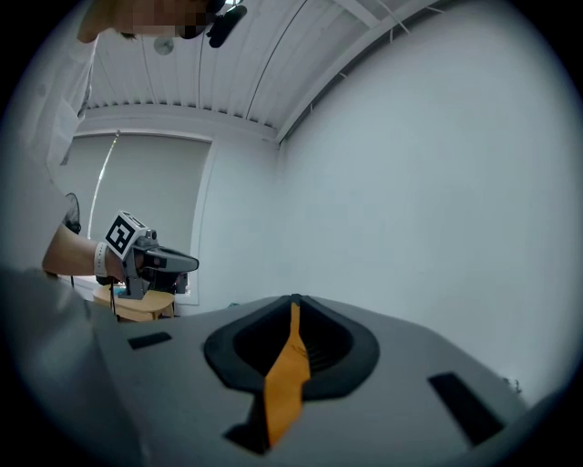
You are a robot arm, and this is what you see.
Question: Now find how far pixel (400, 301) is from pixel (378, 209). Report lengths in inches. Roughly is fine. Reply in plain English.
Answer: Pixel (378, 209) and pixel (400, 301) are 18 inches apart.

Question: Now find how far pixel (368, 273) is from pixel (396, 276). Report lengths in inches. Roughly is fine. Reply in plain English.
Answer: Pixel (396, 276) and pixel (368, 273) are 6 inches apart.

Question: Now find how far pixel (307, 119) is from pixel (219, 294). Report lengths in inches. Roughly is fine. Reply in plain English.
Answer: Pixel (219, 294) and pixel (307, 119) are 93 inches apart.

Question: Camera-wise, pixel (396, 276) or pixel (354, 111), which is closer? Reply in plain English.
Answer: In the depth comparison of pixel (396, 276) and pixel (354, 111), the closer one is pixel (396, 276).

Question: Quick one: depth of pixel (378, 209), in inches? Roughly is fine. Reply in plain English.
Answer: The camera is separated from pixel (378, 209) by 25 inches.

